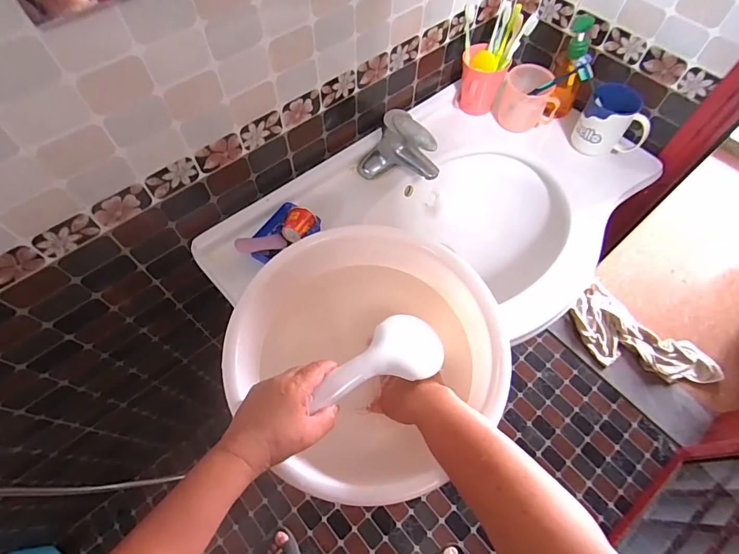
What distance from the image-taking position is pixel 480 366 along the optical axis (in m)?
0.51

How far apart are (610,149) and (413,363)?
2.024ft

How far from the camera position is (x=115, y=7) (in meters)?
0.39

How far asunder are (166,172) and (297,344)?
0.30 meters

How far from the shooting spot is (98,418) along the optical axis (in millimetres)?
865

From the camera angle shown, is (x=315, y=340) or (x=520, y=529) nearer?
(x=520, y=529)

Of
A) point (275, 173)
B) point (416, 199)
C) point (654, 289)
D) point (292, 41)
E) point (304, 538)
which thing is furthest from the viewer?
point (654, 289)

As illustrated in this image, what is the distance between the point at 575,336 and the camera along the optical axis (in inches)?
54.46

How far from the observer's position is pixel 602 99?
2.380 ft

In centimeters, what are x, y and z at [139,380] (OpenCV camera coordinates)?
(-49.6, 22.3, 86.7)

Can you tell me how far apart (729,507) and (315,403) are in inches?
46.54

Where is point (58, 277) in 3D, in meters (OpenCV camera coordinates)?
(-0.428, 0.001, 0.554)

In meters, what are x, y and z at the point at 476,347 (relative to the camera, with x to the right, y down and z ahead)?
(0.139, 0.091, 0.523)

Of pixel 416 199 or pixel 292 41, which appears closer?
pixel 292 41

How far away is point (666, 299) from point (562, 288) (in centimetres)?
114.0

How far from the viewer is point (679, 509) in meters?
1.05

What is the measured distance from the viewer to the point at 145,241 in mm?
613

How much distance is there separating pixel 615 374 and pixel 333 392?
1.27 meters

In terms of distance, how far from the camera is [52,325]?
0.60m

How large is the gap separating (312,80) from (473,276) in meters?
0.39

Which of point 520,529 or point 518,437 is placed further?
point 518,437

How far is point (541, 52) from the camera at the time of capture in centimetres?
85.0

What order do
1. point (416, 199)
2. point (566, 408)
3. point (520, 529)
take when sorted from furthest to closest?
point (566, 408), point (416, 199), point (520, 529)
